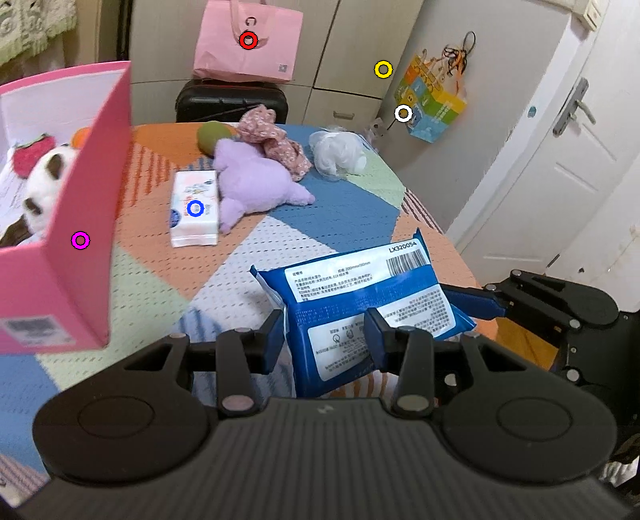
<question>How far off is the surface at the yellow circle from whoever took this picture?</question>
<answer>Roughly 106.2 centimetres.</answer>
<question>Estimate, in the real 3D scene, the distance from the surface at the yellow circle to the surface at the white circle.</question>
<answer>approx 31.2 centimetres</answer>
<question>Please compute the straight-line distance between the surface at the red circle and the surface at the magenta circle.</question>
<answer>Roughly 85.8 centimetres in a straight line.</answer>
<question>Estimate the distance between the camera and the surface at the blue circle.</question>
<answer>It's 23.7 centimetres away.</answer>
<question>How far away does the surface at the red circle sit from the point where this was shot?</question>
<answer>About 72.0 centimetres from the camera.</answer>
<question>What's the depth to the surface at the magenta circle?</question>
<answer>Approximately 12.7 centimetres.</answer>
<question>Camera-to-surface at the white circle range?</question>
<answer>Depth: 92.2 centimetres.</answer>
